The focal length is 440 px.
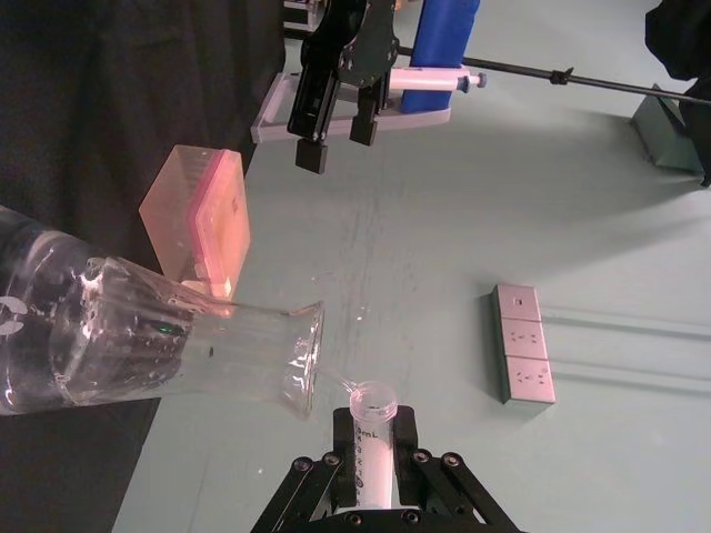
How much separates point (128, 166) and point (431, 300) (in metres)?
0.713

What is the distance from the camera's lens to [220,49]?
16.75 inches

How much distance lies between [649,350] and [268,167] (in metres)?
0.947

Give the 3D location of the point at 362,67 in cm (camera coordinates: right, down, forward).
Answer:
(0.5, -12.0, 26.1)

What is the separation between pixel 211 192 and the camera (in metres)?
0.334

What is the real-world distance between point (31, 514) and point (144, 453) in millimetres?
503

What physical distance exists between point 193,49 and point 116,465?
0.345m

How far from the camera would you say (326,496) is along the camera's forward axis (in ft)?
0.403

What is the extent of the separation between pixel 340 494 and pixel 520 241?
0.997 metres

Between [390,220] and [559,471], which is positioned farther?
[390,220]

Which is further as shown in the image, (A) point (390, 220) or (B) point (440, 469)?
(A) point (390, 220)

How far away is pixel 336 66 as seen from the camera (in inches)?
9.38

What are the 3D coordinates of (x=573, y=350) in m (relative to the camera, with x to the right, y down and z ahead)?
(0.448, 0.170, 0.888)

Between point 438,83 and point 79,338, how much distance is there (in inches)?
20.13

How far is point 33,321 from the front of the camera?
134 mm

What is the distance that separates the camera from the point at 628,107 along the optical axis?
1418mm

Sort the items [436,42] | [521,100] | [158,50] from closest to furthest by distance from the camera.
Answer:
[158,50]
[436,42]
[521,100]

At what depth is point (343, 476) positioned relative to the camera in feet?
0.453

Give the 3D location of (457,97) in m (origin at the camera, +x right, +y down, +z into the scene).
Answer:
(0.317, -0.525, 1.342)

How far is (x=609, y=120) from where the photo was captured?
1365mm

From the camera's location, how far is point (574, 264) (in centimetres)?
101.5

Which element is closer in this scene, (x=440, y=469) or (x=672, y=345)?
(x=440, y=469)

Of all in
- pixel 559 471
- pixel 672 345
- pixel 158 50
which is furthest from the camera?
pixel 672 345
